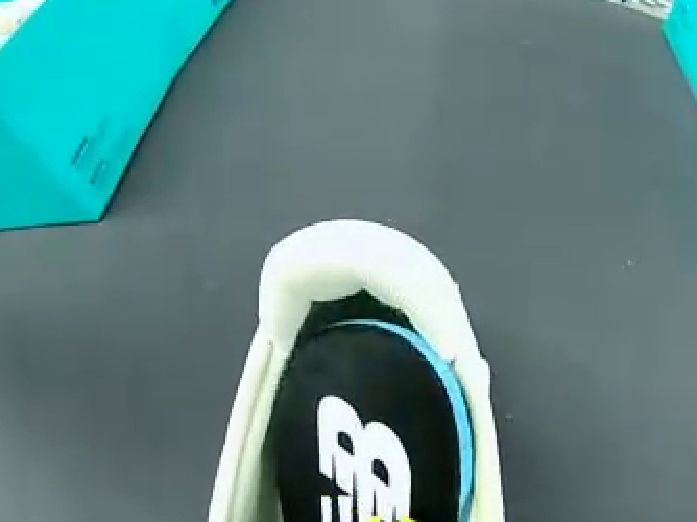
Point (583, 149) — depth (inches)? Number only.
9.6

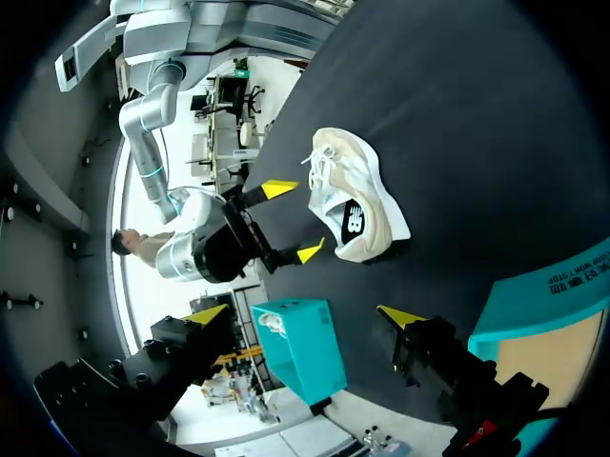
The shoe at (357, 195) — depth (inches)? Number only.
11.5

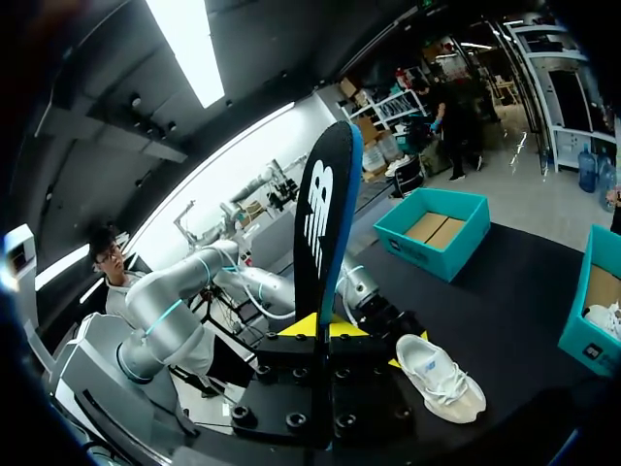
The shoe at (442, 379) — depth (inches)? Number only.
11.6

